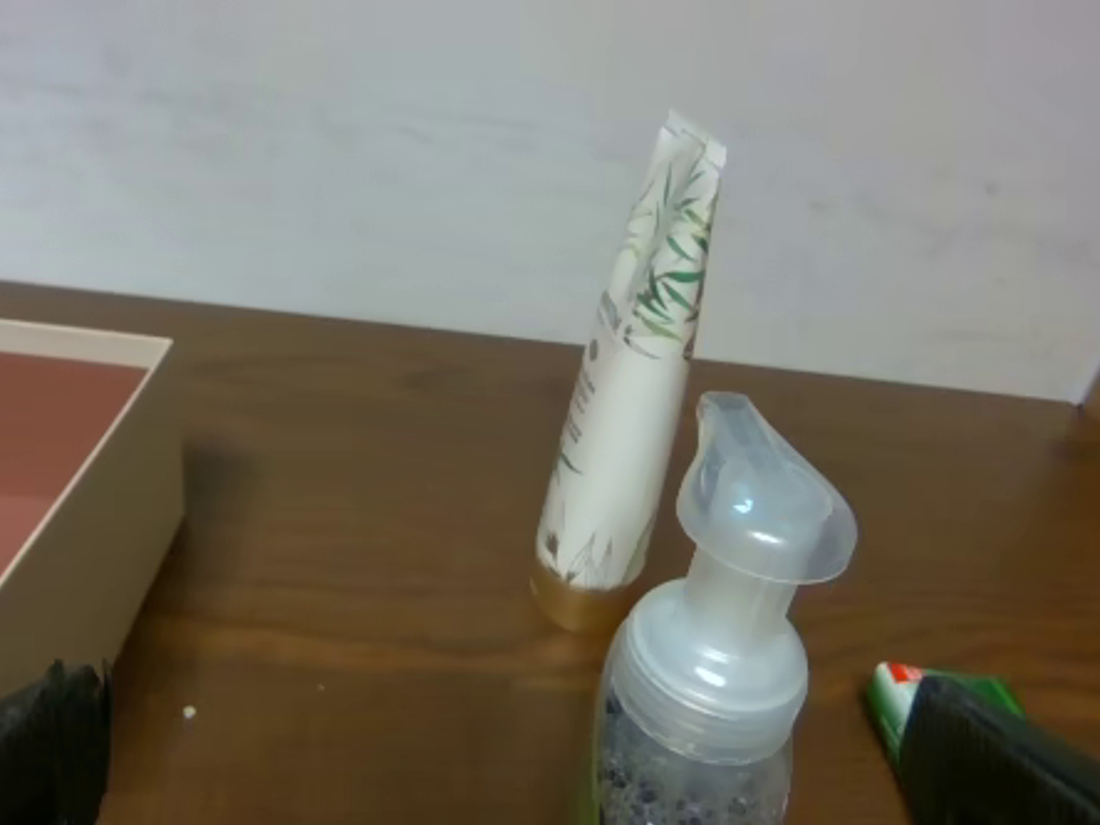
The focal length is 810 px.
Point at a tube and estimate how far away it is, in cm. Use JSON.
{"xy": [600, 506], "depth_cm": 32.1}
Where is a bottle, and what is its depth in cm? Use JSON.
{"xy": [685, 791], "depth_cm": 16.7}
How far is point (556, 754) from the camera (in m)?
0.297
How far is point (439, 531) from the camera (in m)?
0.403
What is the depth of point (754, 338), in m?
0.633
